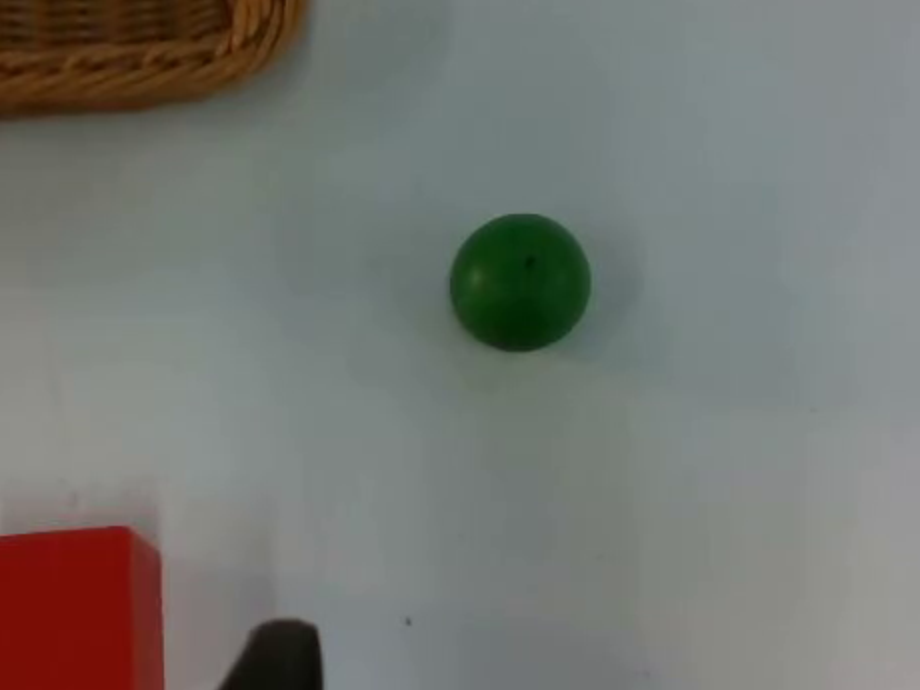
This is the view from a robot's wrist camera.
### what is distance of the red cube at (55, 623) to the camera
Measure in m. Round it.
About 0.33m.

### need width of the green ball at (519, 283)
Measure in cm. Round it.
It measures about 4cm.

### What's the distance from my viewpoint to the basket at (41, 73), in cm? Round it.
37cm, roughly.

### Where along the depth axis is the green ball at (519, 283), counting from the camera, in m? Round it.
Looks like 0.37m.

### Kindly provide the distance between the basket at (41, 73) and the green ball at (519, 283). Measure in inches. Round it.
Roughly 6in.

